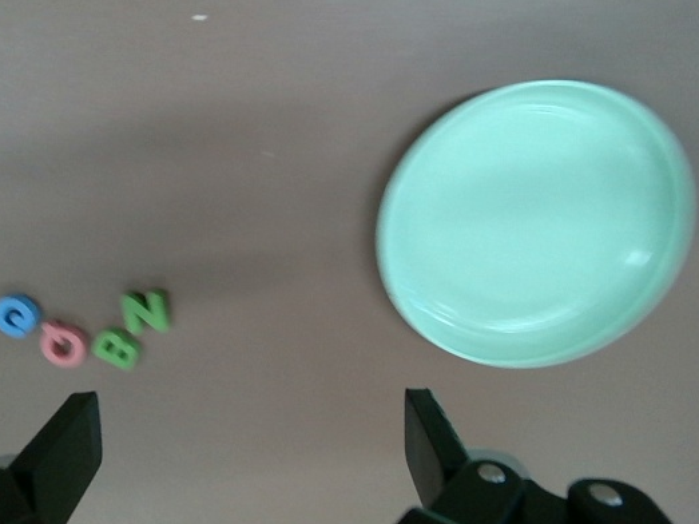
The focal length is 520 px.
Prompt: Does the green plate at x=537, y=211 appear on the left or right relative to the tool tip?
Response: right

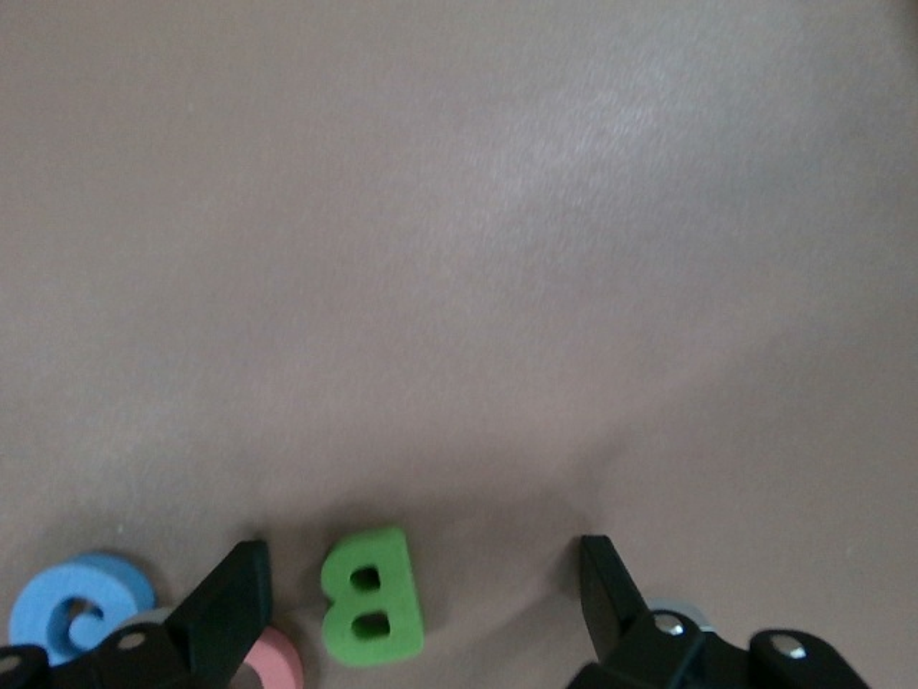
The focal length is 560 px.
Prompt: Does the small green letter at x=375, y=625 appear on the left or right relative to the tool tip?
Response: left

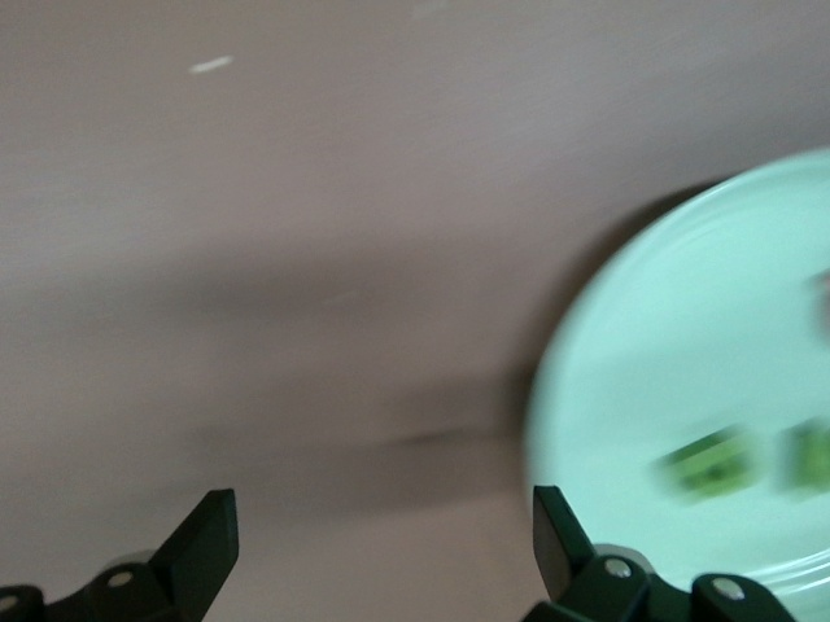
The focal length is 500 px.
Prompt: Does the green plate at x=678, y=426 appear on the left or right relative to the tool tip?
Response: right

